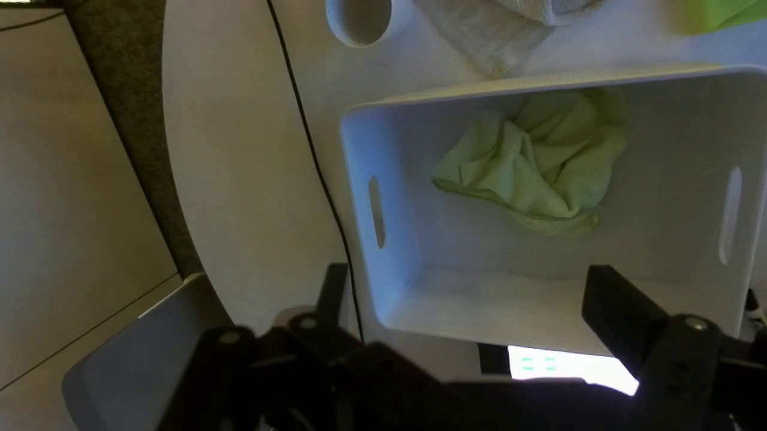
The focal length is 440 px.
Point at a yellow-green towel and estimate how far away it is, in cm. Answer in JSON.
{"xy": [531, 162], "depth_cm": 49.7}
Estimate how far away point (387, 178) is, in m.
0.565
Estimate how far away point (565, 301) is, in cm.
56.7
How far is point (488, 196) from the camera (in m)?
0.537
